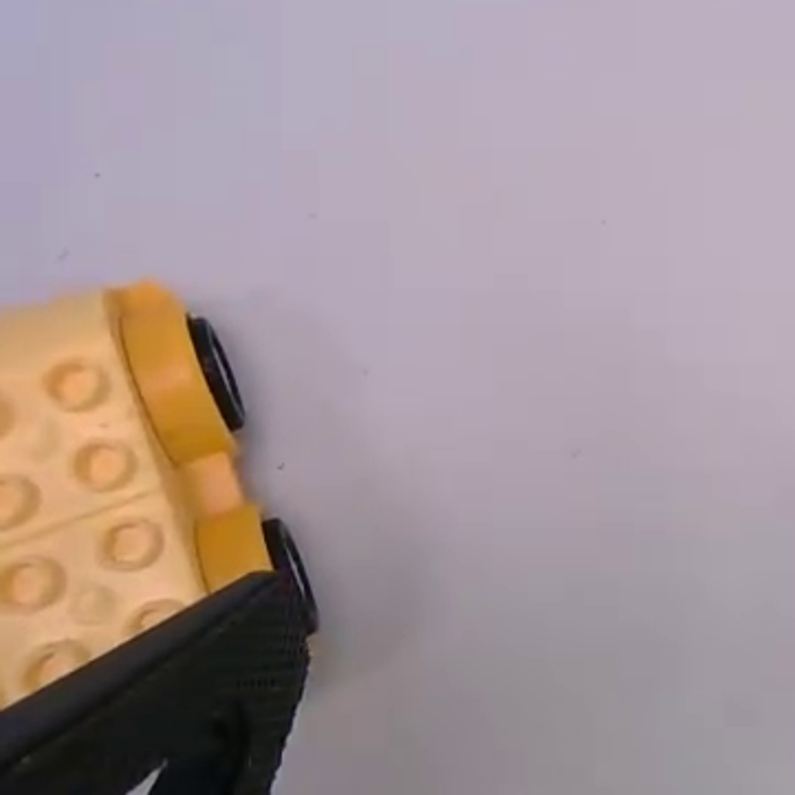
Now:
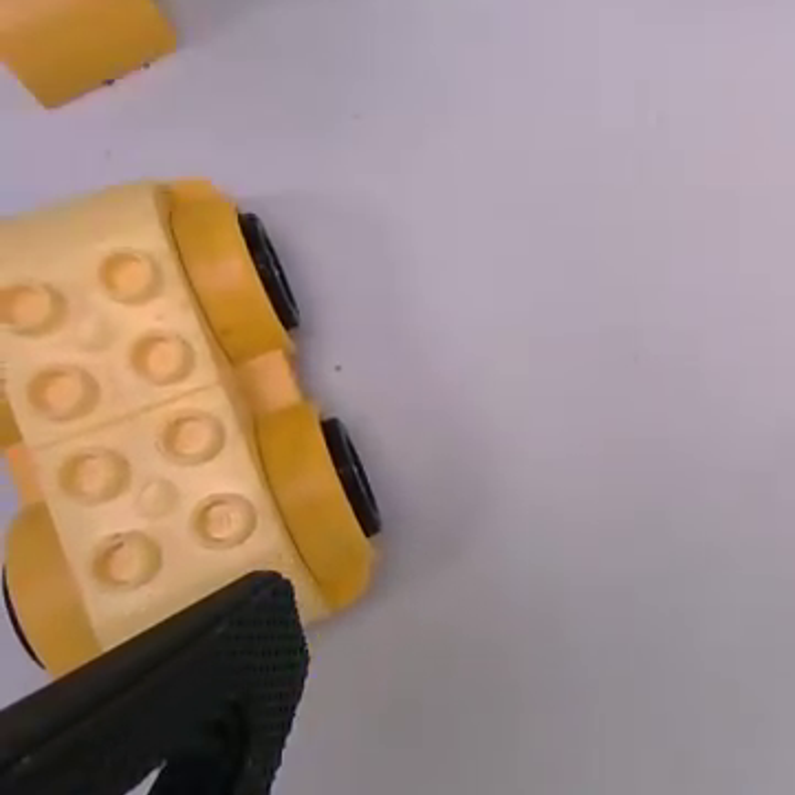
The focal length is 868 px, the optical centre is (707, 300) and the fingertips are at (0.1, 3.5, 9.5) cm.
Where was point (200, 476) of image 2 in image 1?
[137, 581]
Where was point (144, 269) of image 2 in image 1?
[91, 378]
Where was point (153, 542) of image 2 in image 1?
[85, 651]
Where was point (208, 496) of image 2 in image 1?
[143, 603]
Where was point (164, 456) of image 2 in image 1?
[101, 564]
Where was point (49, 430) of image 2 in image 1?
out of view
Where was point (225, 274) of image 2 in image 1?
[172, 377]
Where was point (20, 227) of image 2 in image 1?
out of view
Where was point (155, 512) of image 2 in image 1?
[90, 618]
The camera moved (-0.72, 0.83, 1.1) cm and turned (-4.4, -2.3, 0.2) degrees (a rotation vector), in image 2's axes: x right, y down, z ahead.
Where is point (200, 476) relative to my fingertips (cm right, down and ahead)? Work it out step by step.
Match in image 1: (137, 581)
Lens distortion: small, but the parallax is too slight for a reliable depth
Depth ≈ 15.4 cm
Right of the camera = (x − centre x) × depth / focal length = (200 − 707) × 15.4 / 868 = -9.0 cm
Down from the camera = (y − centre y) × depth / focal length = (476 − 300) × 15.4 / 868 = 3.1 cm
Offset = (right, down, depth) − fingertips = (-9.0, 3.1, 15.4) − (0.1, 3.5, 9.5) = (-9.1, -0.4, 5.9) cm
Between the fingers? no
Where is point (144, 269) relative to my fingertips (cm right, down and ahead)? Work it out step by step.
Match in image 1: (91, 378)
Lens distortion: small
Without the rotation = (91, 378) rotated by (4.4, 2.3, -0.2) degrees = (144, 312)
Disparity in y = 312 − 269 = 43 px
Pixels from centre = 312 − 300 = 12 px
Depth = (focal length × move down − pixels from centre × move ahead) / disparity = (868 × 0.83 − 12 × 1.1) / 43 = (720.44 − 13.2) / 43 = 707.24 / 43 = 16.4 cm
Right of the camera ≈ -10.8 cm
Down from the camera ≈ -0.6 cm
Offset = (right, down, depth) − fingertips = (-10.8, -0.6, 16.4) − (0.1, 3.5, 9.5) = (-10.9, -4.1, 6.9) cm
Between the fingers? no
